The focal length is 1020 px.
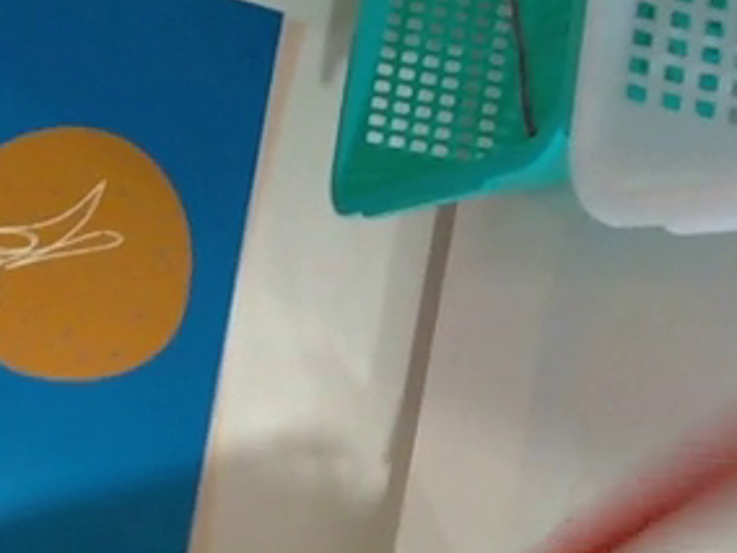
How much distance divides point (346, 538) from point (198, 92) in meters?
0.332

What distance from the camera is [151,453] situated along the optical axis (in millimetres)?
687

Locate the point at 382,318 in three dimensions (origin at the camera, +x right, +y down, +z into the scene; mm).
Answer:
(11, 31, 747)

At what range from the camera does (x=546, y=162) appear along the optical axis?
40.2cm

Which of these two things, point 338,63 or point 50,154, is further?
point 338,63

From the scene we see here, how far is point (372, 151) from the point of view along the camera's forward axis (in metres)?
0.618

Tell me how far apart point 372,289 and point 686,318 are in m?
0.319

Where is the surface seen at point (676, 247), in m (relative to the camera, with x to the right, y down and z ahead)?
(0.145, -0.013, 0.473)

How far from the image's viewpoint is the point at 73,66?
0.662 meters

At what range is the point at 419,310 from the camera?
757 millimetres

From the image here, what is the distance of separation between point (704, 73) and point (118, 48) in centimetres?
41.6

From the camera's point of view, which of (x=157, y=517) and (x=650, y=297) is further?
(x=157, y=517)

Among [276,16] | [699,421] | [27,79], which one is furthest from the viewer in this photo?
[276,16]

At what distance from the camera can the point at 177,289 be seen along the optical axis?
69.0 centimetres

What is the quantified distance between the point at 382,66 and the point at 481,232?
4.84 inches

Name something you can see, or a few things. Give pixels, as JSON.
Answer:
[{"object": "red cable", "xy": [639, 491]}]

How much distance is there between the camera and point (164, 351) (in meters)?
0.688

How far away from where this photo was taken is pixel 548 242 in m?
0.582
